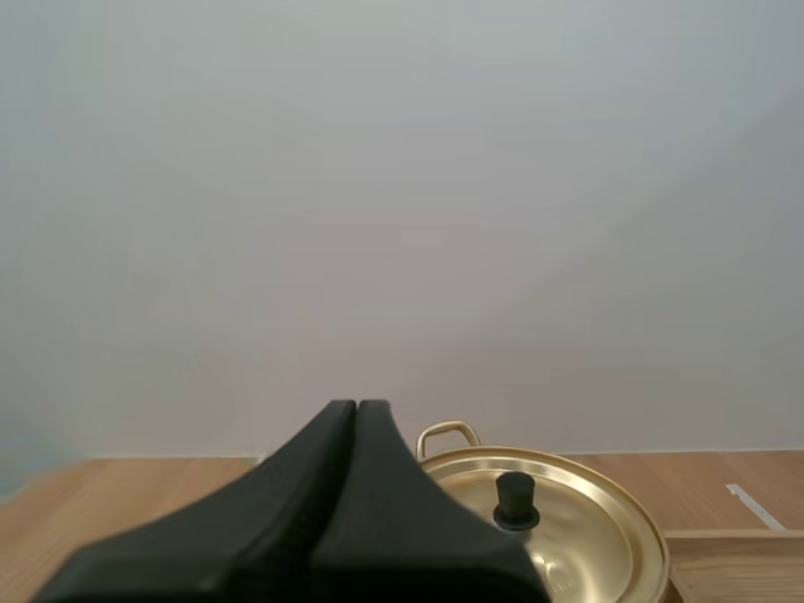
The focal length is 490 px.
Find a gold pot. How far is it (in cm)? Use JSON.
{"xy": [596, 547], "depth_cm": 27.6}
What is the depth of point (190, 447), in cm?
50.7
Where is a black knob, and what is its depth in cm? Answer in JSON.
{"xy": [515, 514], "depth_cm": 28.5}
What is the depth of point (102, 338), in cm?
47.7
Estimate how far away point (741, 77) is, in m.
0.418
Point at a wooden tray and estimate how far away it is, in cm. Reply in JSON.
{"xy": [741, 565], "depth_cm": 34.2}
